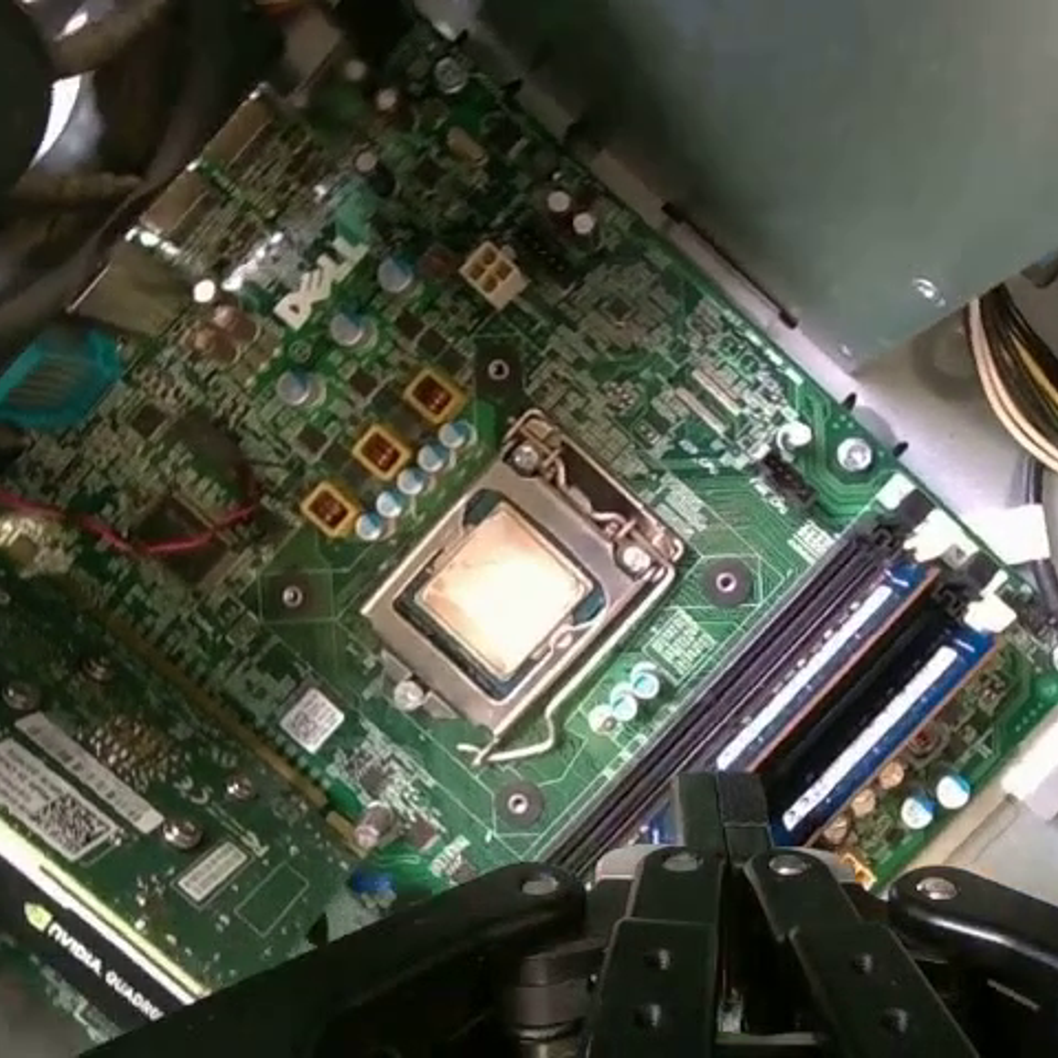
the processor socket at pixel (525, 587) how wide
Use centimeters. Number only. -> 6.7
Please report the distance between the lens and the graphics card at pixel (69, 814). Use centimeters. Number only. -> 15.3
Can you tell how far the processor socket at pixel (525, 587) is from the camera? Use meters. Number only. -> 0.207
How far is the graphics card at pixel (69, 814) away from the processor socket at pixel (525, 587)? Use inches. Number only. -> 3.9
